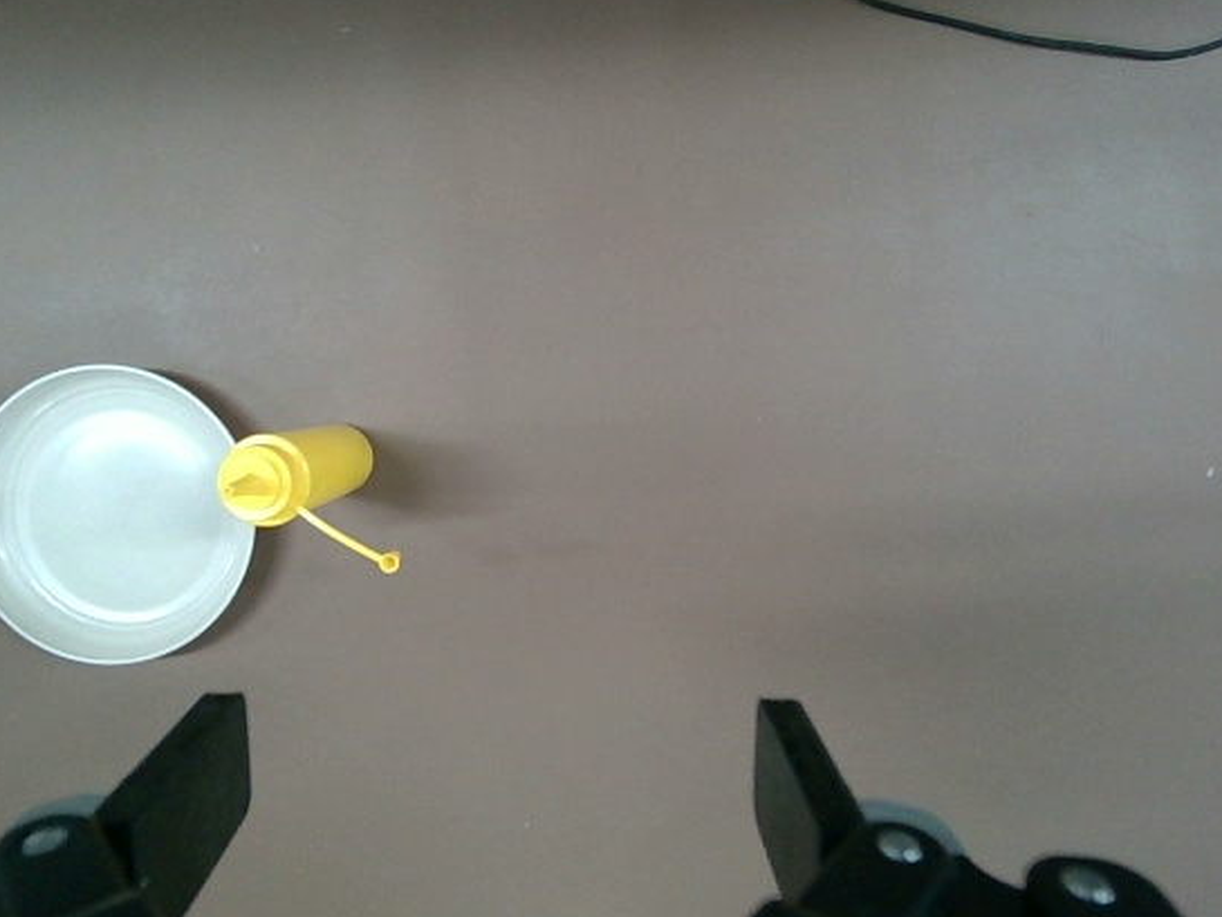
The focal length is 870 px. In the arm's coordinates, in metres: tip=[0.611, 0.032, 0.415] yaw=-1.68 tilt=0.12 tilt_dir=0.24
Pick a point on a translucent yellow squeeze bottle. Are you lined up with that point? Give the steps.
Translucent yellow squeeze bottle: pixel (279, 476)
Going straight down, the gripper lands at: (571, 492)
Offset right in the picture ~ -0.142 m
Offset up in the picture ~ 0.024 m
Picture right, in the arm's axes = (cos(yaw), sin(yaw)) = (cos(-1.68), sin(-1.68)) = (-0.109, -0.994)
Picture up, in the arm's axes = (-sin(yaw), cos(yaw)) = (0.994, -0.109)
Move = offset right * picture right + offset up * picture up = -0.142 * (-0.109, -0.994) + 0.024 * (0.994, -0.109) = (0.039, 0.139) m
Target = tip + move = (0.611, 0.032) + (0.039, 0.139) = (0.650, 0.171) m
Length of the move = sqrt(0.039**2 + 0.139**2) = 0.144 m
Lined up (within 0.02 m)? 0.144 >= 0.02, so no
